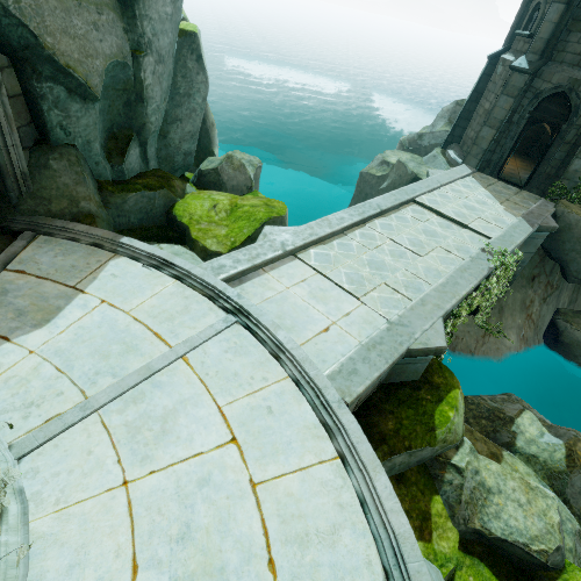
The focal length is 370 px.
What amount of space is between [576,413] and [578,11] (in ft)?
50.5

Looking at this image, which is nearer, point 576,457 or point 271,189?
point 576,457

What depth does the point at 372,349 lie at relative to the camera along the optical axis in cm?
673

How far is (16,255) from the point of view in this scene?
7.14 m

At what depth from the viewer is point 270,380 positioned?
5.95 m

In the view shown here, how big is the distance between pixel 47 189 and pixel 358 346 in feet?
23.9

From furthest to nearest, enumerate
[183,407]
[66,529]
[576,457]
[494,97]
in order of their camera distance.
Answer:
[494,97], [576,457], [183,407], [66,529]

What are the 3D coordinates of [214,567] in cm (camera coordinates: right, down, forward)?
(-82, 299, 390)

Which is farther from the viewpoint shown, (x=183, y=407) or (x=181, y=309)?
(x=181, y=309)

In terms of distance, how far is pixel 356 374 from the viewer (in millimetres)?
6184

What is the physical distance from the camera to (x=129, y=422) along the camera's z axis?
16.3ft

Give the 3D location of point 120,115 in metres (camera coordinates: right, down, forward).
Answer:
(-4.23, -4.32, 9.28)

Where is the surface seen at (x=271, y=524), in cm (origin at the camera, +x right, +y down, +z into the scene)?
(-23, 278, 432)

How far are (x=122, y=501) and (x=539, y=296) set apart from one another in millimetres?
17151

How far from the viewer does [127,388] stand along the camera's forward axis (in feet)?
17.5

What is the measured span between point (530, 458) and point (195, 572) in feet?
29.9

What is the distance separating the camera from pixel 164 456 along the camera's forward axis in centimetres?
471

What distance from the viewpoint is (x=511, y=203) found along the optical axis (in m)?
14.3

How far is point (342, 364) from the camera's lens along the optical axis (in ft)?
20.7

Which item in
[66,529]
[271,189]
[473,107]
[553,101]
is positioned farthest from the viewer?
[271,189]

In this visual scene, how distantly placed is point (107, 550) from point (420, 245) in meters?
9.58

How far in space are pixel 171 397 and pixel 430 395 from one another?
5.26 metres

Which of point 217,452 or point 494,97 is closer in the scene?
point 217,452
